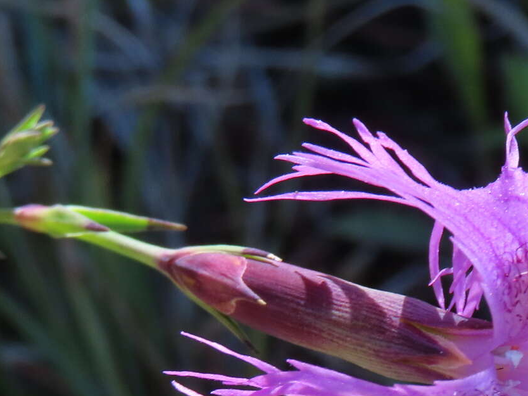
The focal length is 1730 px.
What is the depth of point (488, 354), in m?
0.125
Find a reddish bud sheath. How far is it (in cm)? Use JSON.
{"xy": [330, 315], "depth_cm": 12.1}
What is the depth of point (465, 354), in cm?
12.5
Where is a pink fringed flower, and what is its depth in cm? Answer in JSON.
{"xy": [494, 381], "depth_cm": 12.2}
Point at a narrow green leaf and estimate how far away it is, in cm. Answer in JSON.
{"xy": [6, 156], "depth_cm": 13.2}
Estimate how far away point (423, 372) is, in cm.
12.3
